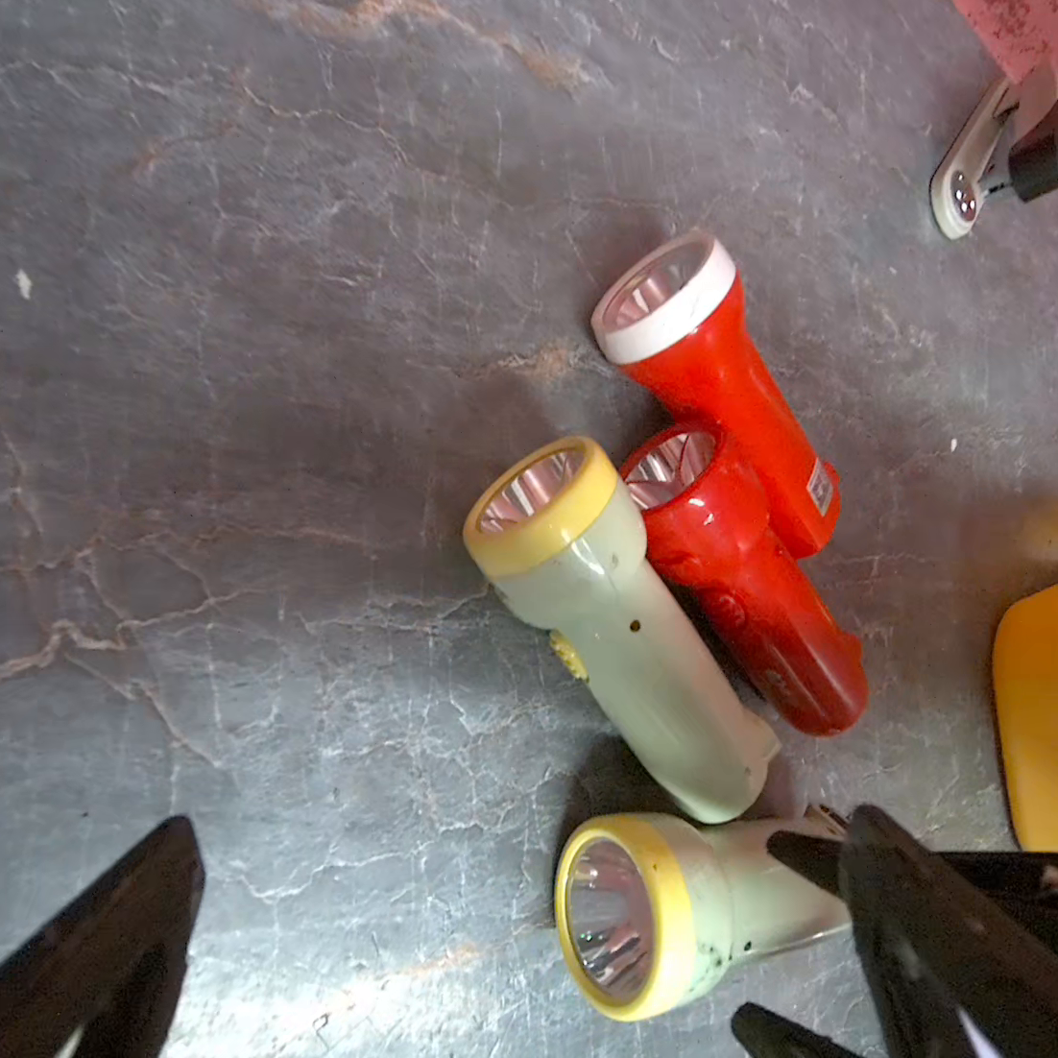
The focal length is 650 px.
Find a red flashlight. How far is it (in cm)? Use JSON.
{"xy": [717, 551], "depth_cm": 19.7}
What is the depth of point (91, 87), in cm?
15.3
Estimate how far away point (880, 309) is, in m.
0.335
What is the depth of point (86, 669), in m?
0.142
